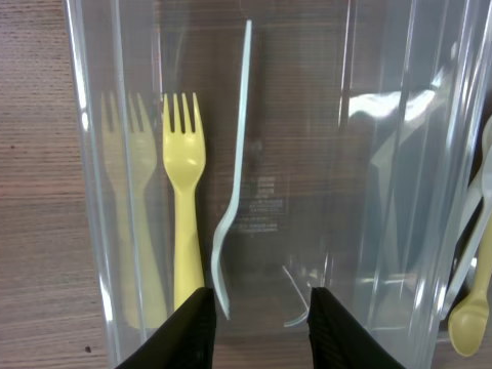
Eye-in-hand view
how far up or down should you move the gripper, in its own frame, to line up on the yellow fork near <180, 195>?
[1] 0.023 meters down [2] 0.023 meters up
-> 1
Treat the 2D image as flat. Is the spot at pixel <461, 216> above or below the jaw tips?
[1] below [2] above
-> 2
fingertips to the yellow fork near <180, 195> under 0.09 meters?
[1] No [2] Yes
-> 1
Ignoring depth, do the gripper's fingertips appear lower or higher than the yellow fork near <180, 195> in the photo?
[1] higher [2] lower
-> 2
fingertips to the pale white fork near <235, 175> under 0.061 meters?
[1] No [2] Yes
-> 1
